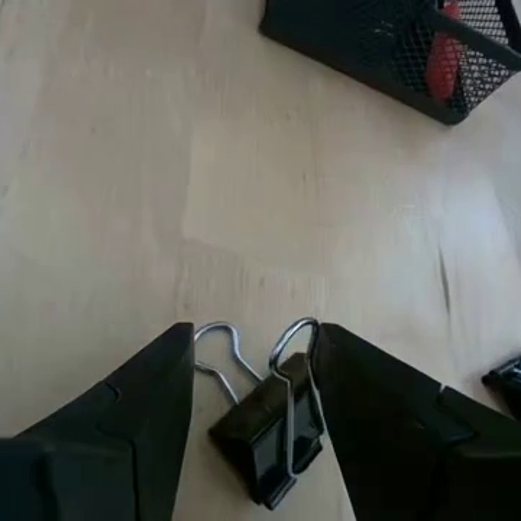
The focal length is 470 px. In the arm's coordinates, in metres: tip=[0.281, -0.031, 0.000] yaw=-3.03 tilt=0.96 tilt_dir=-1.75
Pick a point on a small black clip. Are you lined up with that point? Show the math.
Small black clip: at (271, 418)
Where the gripper would land, going straight down: (233, 353)
Error right in the picture ≈ 0.006 m
Error up in the picture ≈ -0.016 m
Picture right, in the arm's axes = (cos(yaw), sin(yaw)) = (cos(-3.03), sin(-3.03)) = (-0.994, -0.111)
Picture up, in the arm's axes = (-sin(yaw), cos(yaw)) = (0.111, -0.994)
Move = error right · picture right + error up · picture up = 0.006 · (-0.994, -0.111) + (-0.016) · (0.111, -0.994) = (-0.008, 0.015) m
Goal = tip + move = (0.281, -0.031) + (-0.008, 0.015) = (0.273, -0.016) m
Distance to move = √((-0.008)² + 0.015²) = 0.017 m
Lined up (within 0.02 m)? 0.017 < 0.02, so yes
